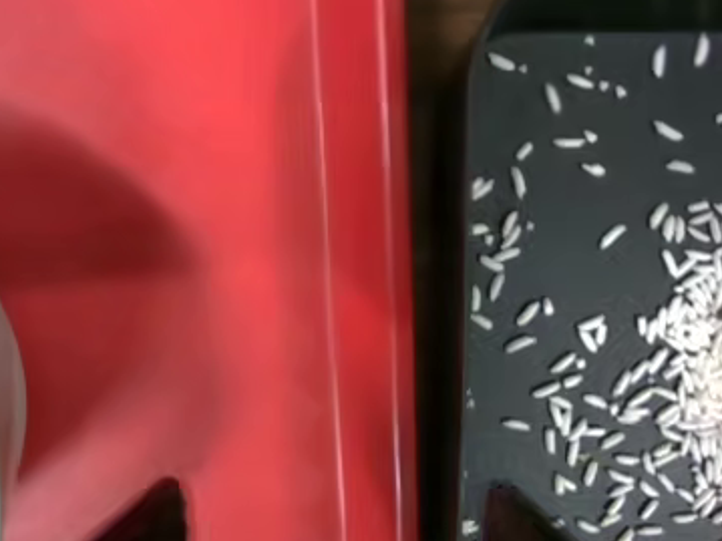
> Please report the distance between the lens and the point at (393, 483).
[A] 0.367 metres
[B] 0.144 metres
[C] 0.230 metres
B
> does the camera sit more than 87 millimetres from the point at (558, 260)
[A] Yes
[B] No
A
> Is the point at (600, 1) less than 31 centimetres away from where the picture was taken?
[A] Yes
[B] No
A
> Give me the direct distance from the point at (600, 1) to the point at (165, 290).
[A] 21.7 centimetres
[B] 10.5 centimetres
B
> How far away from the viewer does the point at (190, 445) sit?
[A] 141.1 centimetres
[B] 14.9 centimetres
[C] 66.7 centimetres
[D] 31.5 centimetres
B
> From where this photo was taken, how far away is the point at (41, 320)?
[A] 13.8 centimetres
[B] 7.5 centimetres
A
